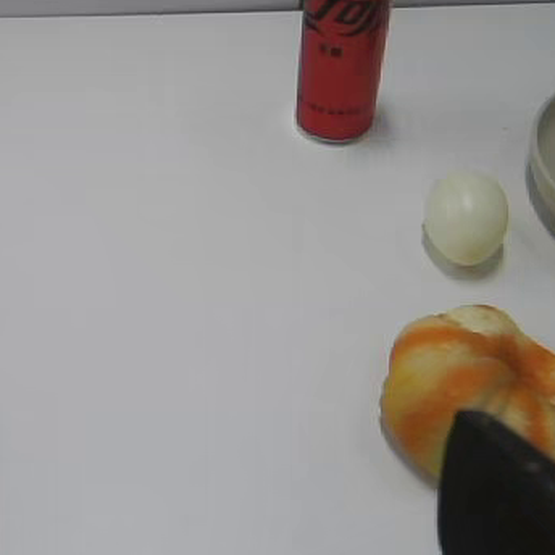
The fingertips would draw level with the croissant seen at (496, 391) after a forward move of 21.6 centimeters.
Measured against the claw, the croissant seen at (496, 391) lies right.
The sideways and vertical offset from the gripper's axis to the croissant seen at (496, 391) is 13.3 centimeters right and 10.9 centimeters down.
